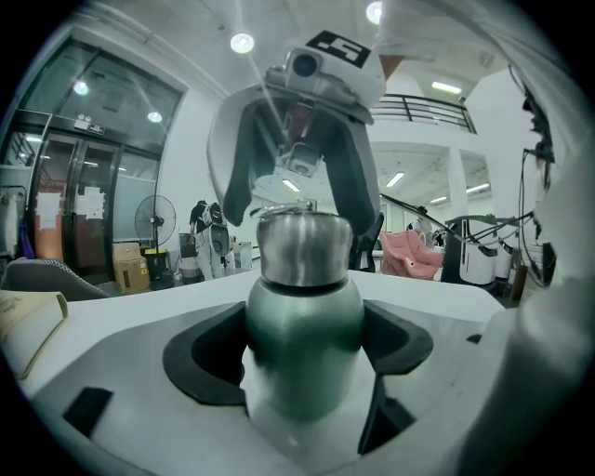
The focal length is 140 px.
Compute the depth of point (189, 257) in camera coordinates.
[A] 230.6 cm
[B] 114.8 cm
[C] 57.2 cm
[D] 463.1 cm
A
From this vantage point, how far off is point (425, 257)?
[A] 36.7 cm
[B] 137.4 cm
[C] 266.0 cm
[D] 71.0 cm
B
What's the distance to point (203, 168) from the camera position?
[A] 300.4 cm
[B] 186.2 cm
A
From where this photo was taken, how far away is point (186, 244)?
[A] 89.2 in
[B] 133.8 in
A
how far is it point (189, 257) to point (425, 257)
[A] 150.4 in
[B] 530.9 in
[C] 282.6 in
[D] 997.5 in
A
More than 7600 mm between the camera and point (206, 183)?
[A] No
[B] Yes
A
